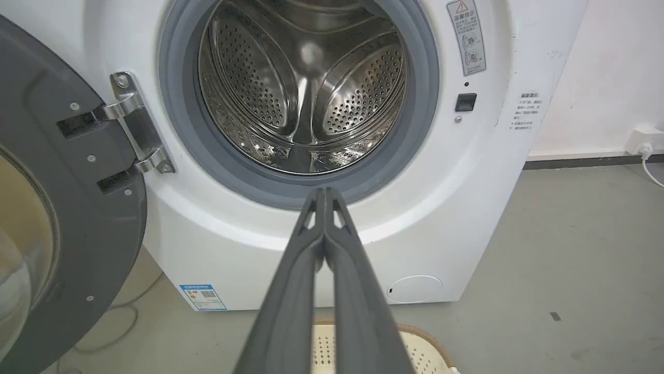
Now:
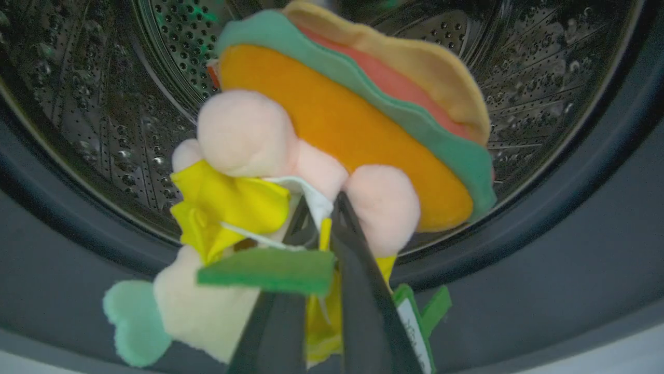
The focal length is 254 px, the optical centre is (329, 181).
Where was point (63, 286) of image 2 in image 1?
[228, 166]
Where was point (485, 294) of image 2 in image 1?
[373, 163]
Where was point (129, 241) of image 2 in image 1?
[240, 161]
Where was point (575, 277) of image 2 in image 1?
[392, 146]
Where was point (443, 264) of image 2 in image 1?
[363, 161]
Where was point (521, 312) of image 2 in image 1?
[381, 163]
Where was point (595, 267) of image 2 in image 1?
[395, 141]
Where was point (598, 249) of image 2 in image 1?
[396, 135]
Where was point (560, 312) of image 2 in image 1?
[389, 157]
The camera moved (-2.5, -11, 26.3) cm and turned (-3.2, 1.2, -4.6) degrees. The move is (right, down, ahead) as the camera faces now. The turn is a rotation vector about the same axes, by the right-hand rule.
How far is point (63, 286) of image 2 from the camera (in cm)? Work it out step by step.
Same point in image 1: (228, 166)
Lens distortion: too large to triangulate
Depth ~ 12.2 cm
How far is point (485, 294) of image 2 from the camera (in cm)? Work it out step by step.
Same point in image 1: (373, 163)
Lens distortion: small
Without the rotation = (373, 163) rotated by (3.2, -1.2, 4.6) degrees = (370, 152)
Disparity in y = 152 - 294 = -142 px
Pixels from centre = 152 - 181 = -29 px
Depth = (focal length * move down - pixels from centre * move ahead) / disparity = (254 * (-11) - (-29) * 26.3) / (-142) = (-2794 - (-762.7)) / (-142) = -2031.3 / (-142) = 14.3 cm
